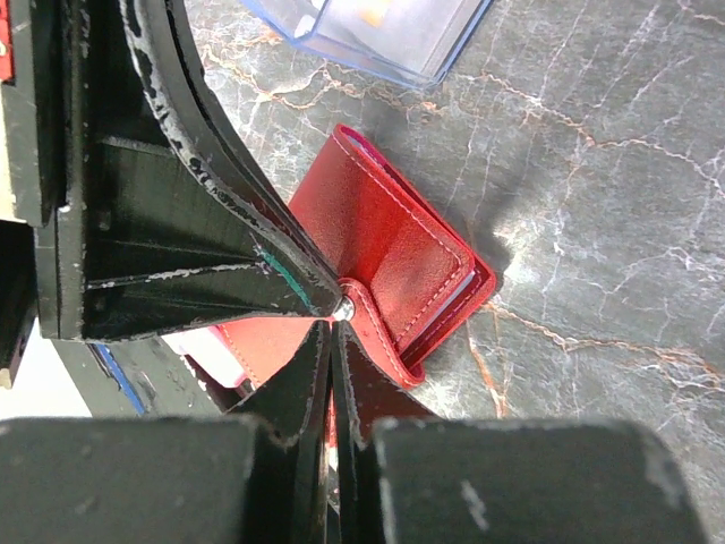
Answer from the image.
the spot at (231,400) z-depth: 24.7 centimeters
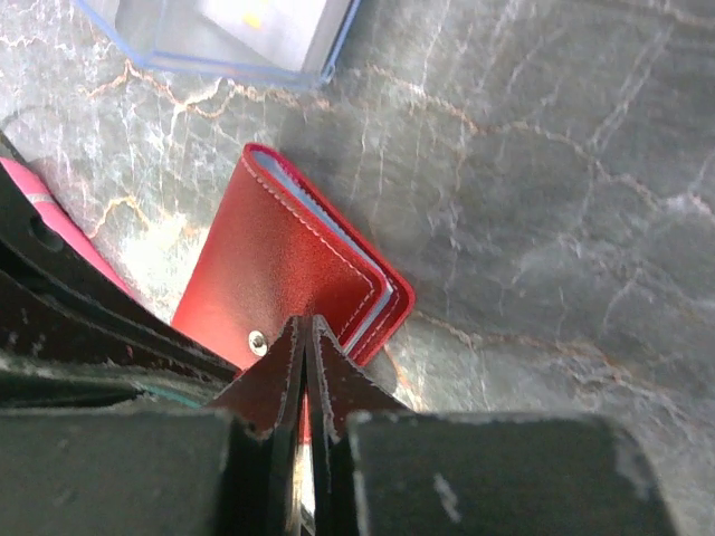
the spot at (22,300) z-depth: 8.8 centimeters
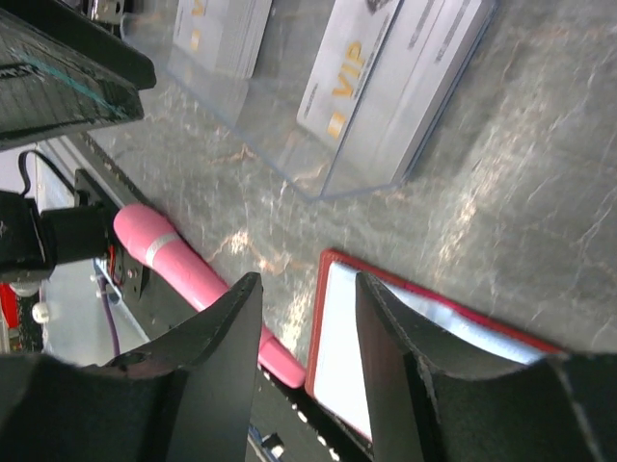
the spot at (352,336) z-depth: 23.4 centimeters
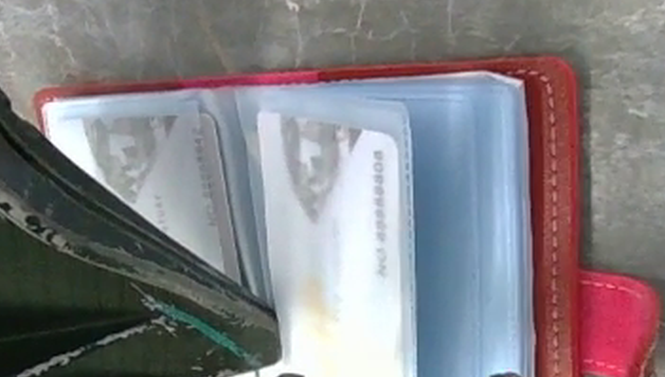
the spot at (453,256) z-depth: 16.9 centimeters
